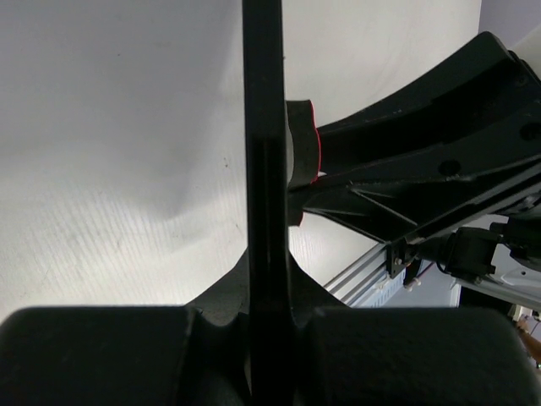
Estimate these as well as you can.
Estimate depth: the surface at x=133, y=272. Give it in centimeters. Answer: 25.5
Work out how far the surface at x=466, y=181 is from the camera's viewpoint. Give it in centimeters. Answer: 15.4
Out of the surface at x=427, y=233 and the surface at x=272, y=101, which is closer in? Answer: surface at x=272, y=101
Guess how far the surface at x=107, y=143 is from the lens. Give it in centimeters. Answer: 22.2
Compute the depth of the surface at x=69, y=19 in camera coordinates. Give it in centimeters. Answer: 19.2
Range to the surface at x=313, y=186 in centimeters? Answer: 16.2
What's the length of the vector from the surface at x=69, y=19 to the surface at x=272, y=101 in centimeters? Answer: 18.4
